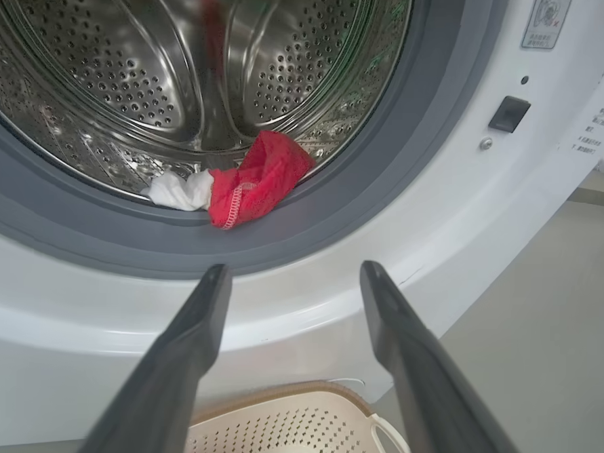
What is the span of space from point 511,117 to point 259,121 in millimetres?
434

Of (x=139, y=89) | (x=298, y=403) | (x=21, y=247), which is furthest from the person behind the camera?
(x=139, y=89)

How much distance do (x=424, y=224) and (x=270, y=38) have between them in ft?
1.293

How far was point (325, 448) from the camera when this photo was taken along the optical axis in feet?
1.242

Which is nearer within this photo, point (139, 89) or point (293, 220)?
point (293, 220)

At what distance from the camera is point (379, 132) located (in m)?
0.274

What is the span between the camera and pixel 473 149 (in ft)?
0.813

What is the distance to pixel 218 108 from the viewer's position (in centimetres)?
55.6

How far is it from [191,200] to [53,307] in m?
0.133

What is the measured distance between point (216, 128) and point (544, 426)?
3.005ft

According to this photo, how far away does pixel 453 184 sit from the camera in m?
0.265

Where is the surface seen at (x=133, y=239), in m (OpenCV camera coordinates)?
(-0.119, 0.009, 0.232)

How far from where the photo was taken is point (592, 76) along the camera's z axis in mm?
212

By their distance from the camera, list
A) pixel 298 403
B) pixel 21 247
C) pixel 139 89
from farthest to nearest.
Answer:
pixel 139 89 > pixel 298 403 > pixel 21 247

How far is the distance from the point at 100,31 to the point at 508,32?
50.4cm

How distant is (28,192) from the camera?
203 millimetres

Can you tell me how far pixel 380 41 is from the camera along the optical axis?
0.490 metres

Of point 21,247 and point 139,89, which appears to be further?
point 139,89

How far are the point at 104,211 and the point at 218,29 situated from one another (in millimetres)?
361

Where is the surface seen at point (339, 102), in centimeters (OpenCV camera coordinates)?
(6.0, -20.1, 55.5)

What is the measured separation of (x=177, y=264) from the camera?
23.7 centimetres

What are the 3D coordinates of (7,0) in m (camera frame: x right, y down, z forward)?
(-0.369, -0.285, 0.399)

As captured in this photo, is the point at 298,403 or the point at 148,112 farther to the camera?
the point at 148,112
